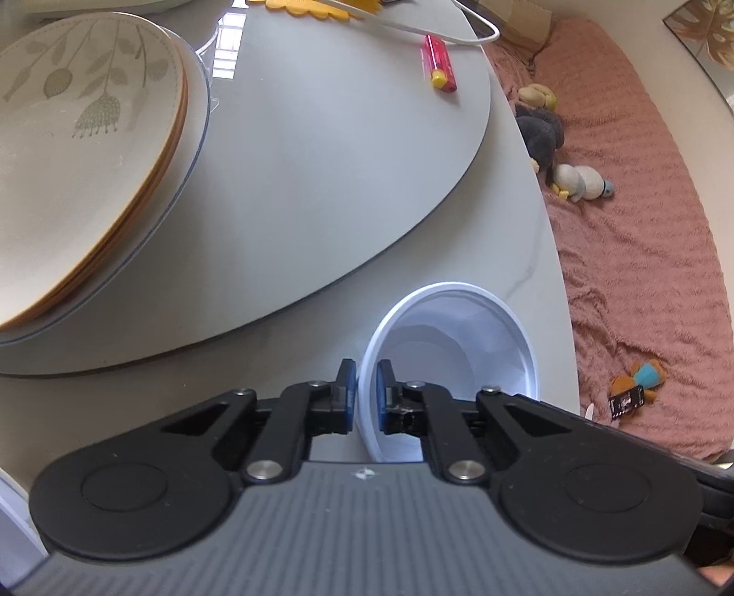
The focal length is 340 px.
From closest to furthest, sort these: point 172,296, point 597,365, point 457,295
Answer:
1. point 172,296
2. point 457,295
3. point 597,365

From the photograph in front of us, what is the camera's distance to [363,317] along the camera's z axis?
20.2 cm

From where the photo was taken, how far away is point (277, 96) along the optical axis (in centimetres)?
19.6

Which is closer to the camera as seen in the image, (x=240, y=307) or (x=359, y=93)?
(x=240, y=307)

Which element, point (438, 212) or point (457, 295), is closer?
point (457, 295)

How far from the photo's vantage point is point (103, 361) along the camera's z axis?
0.122 meters

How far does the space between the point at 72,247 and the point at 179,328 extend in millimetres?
67

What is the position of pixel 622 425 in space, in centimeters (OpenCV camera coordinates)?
(81.9, 43.6, 82.8)

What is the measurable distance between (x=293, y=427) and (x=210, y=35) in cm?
26.9

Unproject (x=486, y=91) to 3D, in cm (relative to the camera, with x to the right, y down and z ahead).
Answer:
(12.2, -20.4, 30.0)

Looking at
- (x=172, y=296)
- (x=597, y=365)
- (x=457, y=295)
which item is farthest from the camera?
(x=597, y=365)

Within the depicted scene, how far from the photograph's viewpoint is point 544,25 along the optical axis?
112.6cm

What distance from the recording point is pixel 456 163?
0.799 ft

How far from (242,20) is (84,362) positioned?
0.267m

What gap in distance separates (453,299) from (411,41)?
0.264 metres

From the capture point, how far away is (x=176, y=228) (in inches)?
5.97

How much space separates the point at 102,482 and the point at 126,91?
0.175 meters

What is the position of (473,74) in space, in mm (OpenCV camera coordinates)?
(111, -227, 302)

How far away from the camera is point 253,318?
15.7 centimetres

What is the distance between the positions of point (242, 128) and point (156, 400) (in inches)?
6.22

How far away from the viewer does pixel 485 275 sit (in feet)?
0.826

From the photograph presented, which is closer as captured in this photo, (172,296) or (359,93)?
(172,296)

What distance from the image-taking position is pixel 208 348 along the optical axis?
16.2 centimetres
